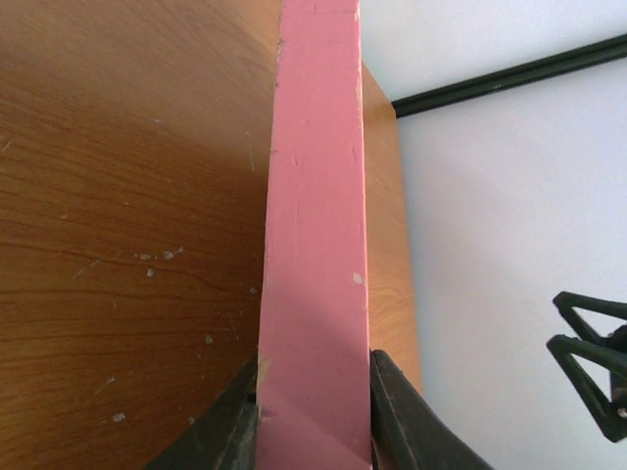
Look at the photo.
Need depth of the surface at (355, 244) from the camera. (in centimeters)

7.6 cm

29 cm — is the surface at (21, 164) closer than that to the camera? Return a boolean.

true

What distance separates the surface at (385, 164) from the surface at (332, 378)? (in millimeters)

618 mm

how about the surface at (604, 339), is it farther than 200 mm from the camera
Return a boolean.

true

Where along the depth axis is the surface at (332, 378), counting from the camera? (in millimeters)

69 mm

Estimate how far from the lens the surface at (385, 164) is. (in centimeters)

65.6 cm

